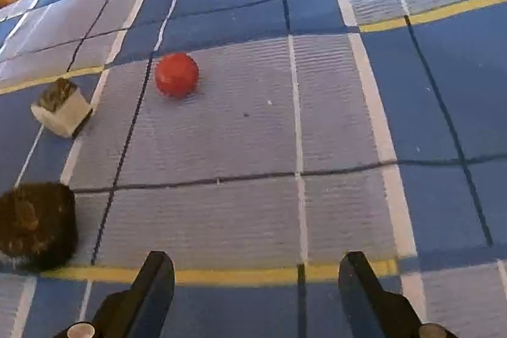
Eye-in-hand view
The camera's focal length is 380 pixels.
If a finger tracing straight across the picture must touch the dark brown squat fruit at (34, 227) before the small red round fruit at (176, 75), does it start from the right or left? Left.
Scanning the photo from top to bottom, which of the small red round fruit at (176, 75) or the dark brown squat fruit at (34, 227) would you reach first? The small red round fruit.
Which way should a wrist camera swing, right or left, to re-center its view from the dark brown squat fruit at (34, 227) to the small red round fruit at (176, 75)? Right.
